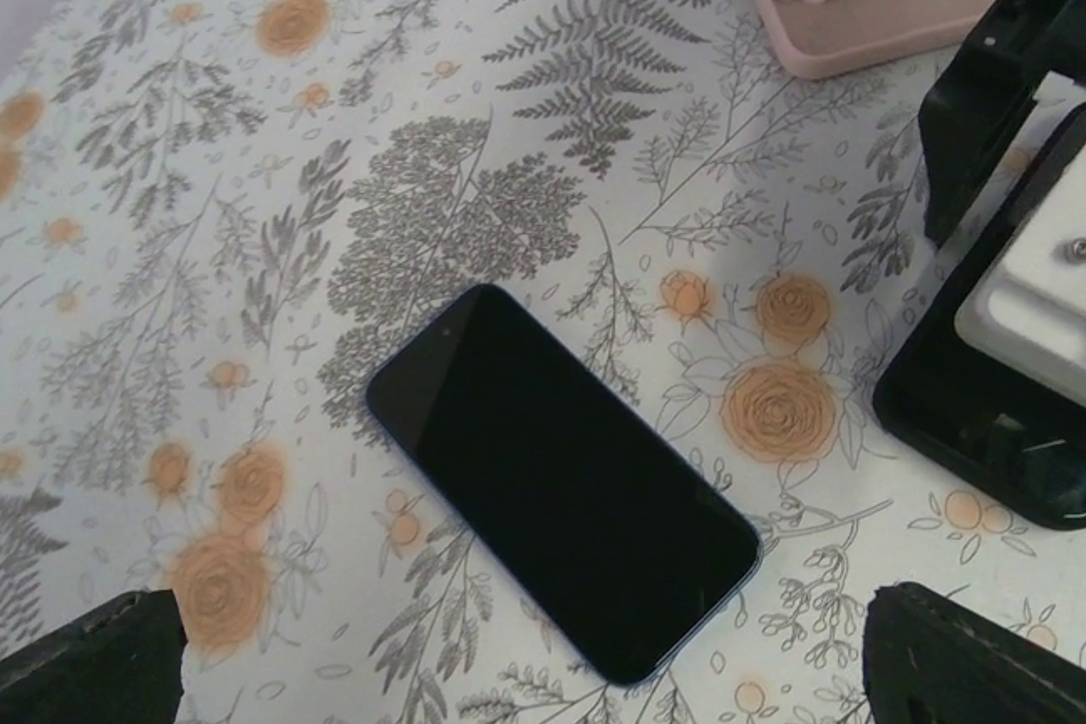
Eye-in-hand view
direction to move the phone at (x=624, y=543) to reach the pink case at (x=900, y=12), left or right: right
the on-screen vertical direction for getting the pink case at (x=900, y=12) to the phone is down
